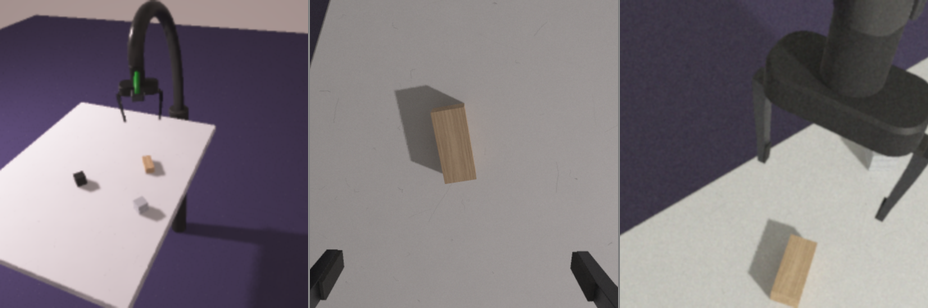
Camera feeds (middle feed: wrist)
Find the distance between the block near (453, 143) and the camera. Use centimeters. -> 31.3cm
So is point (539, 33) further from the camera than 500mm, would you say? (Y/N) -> N
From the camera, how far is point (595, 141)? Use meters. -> 0.336m
